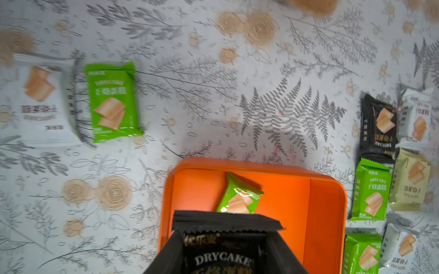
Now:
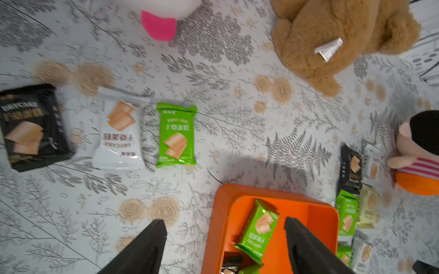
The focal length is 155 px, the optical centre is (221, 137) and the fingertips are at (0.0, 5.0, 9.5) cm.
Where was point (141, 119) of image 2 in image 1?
[69, 86]
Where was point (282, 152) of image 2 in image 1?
[265, 113]
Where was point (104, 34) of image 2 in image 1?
out of view
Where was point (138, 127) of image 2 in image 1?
[62, 95]
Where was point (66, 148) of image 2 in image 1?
out of view
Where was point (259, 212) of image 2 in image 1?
[230, 191]
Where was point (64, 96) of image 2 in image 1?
out of view
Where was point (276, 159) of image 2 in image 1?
[257, 123]
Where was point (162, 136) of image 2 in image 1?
[92, 104]
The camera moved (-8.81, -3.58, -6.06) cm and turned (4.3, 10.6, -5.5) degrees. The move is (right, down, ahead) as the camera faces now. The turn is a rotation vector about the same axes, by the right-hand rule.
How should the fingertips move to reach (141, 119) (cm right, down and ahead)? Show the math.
In image 1: (69, 86)
Lens distortion: small
Corrected for the turn = (69, 86) rotated by (-4.3, -10.6, 5.5) degrees = (13, 70)
Disparity in x = 13 - 141 = -128 px
Pixels from centre = 13 - 221 = -208 px
Depth = (focal length * move right - pixels from centre * move ahead) / disparity = (155 * (-8.81) - (-208) * (-6.06)) / (-128) = (-1365.55 - 1260.48) / (-128) = -2626.03 / (-128) = 20.5 cm
Right of the camera = (x - centre x) * depth / focal length = (141 - 221) * 20.5 / 155 = -10.6 cm
Down from the camera = (y - centre y) * depth / focal length = (119 - 137) * 20.5 / 155 = -2.4 cm
From the fingertips = (right, down, depth) - fingertips = (-10.6, -2.4, 20.5) - (0.0, 5.0, 9.5) = (-10.6, -7.4, 11.0) cm
Between the fingers? no
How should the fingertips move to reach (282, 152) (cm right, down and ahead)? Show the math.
In image 1: (265, 113)
Lens distortion: small
Corrected for the turn = (265, 113) rotated by (-4.3, -10.6, 5.5) degrees = (236, 128)
Disparity in x = 236 - 282 = -46 px
Pixels from centre = 236 - 221 = 15 px
Depth = (focal length * move right - pixels from centre * move ahead) / disparity = (155 * (-8.81) - 15 * (-6.06)) / (-46) = (-1365.55 - (-90.9)) / (-46) = -1274.65 / (-46) = 27.7 cm
Right of the camera ≈ 10.9 cm
Down from the camera ≈ 2.4 cm
From the fingertips = (right, down, depth) - fingertips = (10.9, 2.4, 27.7) - (0.0, 5.0, 9.5) = (10.9, -2.6, 18.2) cm
Between the fingers? no
